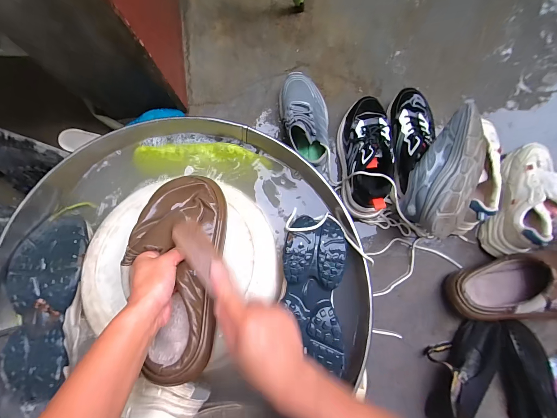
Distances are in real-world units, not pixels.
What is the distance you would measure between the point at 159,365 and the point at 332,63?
71.2cm

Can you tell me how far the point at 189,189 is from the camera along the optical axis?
16.47 inches

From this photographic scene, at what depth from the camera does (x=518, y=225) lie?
0.523 metres

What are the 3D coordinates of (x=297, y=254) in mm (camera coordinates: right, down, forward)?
(30, 73, 426)

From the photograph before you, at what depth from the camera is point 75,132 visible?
56.3 centimetres

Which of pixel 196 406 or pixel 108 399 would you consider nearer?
pixel 108 399

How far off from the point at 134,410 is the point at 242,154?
0.417 m

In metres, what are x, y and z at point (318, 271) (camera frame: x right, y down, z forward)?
(0.064, 0.099, 0.425)

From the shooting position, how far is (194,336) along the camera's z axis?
0.346 meters

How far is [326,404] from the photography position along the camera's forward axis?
0.277 meters

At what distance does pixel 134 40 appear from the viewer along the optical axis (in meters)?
0.425

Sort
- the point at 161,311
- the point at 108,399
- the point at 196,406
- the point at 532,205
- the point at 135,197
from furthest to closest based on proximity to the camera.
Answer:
the point at 532,205
the point at 135,197
the point at 196,406
the point at 161,311
the point at 108,399

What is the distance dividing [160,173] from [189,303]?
247 mm

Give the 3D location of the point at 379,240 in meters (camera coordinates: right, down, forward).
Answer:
(0.229, 0.070, 0.602)

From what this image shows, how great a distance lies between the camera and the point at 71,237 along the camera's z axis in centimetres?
44.7

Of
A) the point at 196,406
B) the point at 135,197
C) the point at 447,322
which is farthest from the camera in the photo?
the point at 447,322

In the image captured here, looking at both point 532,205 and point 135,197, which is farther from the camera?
point 532,205

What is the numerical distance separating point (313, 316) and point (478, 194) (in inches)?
17.63

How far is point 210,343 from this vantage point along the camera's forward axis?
0.358 m

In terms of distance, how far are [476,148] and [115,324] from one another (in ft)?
2.060

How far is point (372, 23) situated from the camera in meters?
0.669

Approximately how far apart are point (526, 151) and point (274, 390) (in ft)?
2.242

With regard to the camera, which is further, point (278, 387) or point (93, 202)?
point (93, 202)
